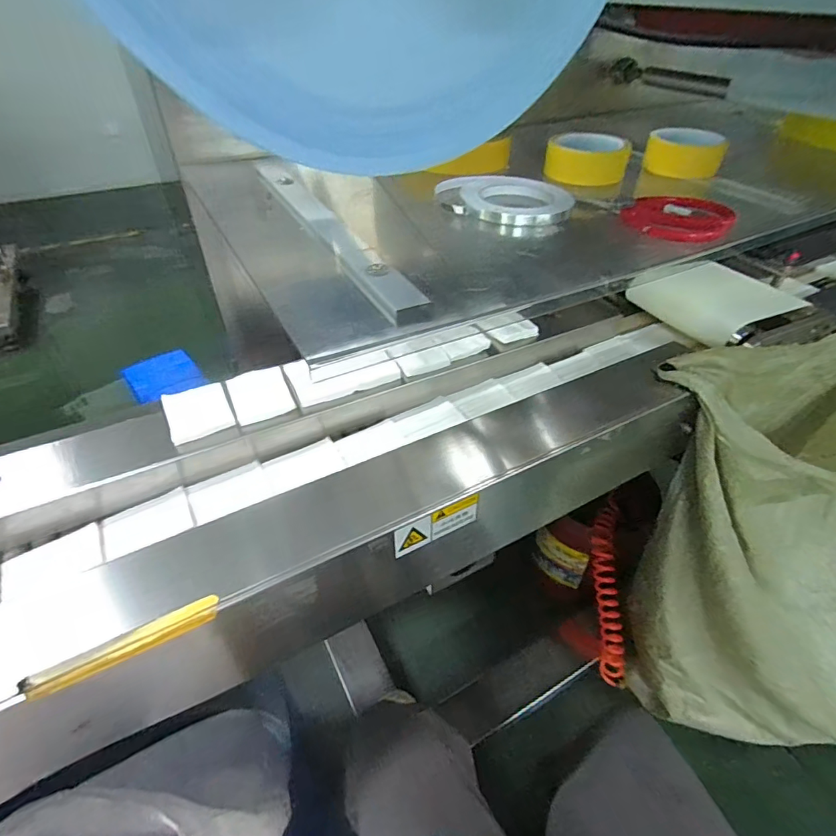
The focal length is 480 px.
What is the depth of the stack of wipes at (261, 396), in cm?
62.0
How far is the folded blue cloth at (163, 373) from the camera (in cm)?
99.1
